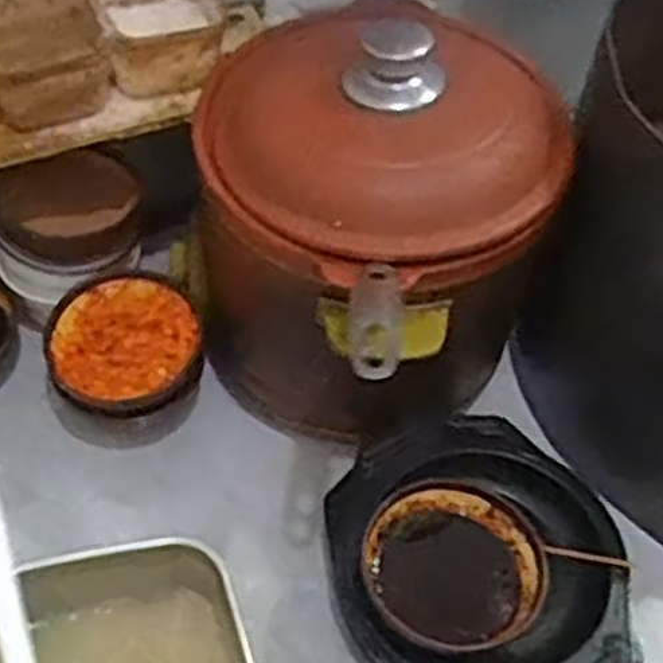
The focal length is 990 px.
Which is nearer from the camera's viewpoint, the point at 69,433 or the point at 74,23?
the point at 74,23

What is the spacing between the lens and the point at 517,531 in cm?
65.2

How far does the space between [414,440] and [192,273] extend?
20.2cm

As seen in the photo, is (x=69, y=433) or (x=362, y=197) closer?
(x=362, y=197)

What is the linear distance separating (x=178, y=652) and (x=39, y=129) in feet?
1.16

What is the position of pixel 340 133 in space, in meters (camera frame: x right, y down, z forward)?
(0.005, -0.114, 0.583)

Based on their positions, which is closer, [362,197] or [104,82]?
[362,197]

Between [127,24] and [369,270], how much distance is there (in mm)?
289

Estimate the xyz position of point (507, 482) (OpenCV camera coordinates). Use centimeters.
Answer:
(12.3, 10.6, 70.2)

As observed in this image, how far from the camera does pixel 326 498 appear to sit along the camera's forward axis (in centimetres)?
70.7

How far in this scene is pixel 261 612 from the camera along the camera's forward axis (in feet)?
2.19

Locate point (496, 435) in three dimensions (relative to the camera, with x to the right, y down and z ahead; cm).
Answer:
(11.8, 7.4, 71.8)

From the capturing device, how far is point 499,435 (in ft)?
2.36

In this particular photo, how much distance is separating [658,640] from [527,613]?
120mm

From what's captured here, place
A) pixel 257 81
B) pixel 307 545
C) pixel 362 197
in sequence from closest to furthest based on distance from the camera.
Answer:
pixel 362 197, pixel 257 81, pixel 307 545

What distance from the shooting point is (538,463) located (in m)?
0.71

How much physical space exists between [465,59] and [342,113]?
0.10 meters

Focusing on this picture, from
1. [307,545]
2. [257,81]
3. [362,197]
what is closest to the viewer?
[362,197]

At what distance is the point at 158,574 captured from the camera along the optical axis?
0.63 m

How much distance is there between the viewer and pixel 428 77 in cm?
61.0

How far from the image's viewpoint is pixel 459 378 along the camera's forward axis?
79.0 centimetres

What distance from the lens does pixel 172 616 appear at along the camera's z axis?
62.6 cm

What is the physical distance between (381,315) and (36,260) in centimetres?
33.3
